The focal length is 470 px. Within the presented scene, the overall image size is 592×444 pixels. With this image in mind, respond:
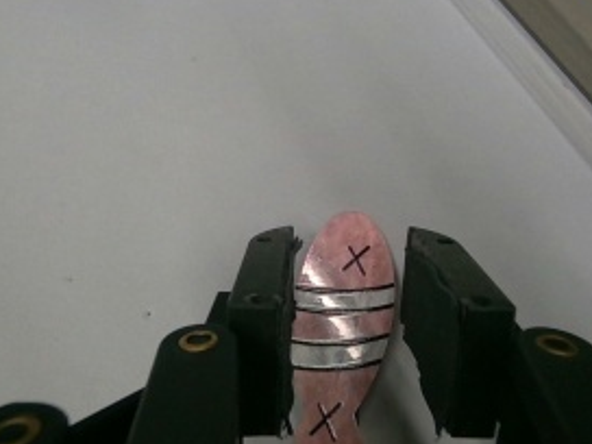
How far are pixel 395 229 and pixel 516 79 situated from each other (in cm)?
5.7

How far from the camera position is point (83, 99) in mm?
135

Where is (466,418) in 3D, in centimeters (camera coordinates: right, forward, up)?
(2.5, 6.9, -2.9)

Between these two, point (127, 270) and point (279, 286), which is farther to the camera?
point (127, 270)

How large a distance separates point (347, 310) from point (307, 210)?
0.036 meters

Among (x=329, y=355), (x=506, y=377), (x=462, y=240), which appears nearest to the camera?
(x=506, y=377)

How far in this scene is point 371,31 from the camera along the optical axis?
0.139 metres

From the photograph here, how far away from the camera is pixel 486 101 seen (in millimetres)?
129

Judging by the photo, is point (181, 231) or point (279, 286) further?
point (181, 231)

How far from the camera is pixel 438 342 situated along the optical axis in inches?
2.97

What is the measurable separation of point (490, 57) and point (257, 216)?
8.0 cm

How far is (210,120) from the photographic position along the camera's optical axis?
5.15 inches

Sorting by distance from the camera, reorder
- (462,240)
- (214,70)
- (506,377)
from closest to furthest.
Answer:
(506,377), (462,240), (214,70)

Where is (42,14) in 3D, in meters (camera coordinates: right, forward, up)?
(-0.078, 0.146, 0.064)

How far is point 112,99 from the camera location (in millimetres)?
135

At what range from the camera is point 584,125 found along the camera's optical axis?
0.125m

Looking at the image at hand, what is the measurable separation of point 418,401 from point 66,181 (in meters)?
0.104

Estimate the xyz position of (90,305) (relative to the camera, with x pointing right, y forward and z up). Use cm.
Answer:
(-5.0, 11.5, -2.0)

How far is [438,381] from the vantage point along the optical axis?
75 mm

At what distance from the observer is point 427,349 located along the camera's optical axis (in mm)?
80

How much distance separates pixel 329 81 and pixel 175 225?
2.29 inches

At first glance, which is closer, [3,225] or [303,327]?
[303,327]

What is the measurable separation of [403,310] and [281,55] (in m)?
0.082
